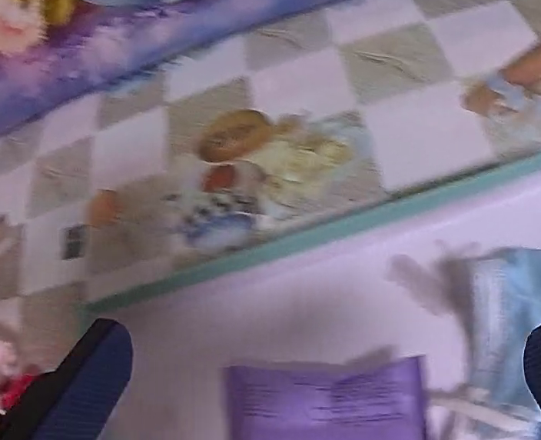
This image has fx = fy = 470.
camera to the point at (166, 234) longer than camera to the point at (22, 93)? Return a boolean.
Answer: False
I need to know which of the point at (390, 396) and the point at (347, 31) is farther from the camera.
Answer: The point at (347, 31)
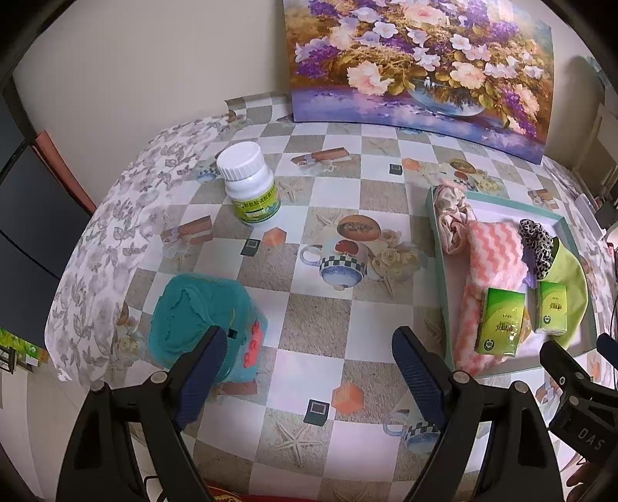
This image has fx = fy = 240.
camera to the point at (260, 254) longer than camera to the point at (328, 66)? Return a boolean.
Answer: False
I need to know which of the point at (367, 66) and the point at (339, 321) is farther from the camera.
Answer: The point at (367, 66)
